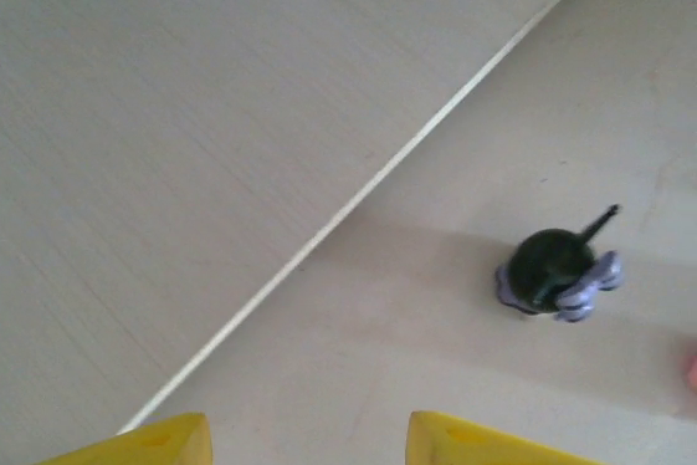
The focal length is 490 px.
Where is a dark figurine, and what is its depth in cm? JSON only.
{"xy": [554, 275], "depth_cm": 18.5}
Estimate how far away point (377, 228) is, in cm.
24.3
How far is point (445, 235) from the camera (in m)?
0.240
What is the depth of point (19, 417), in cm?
17.3
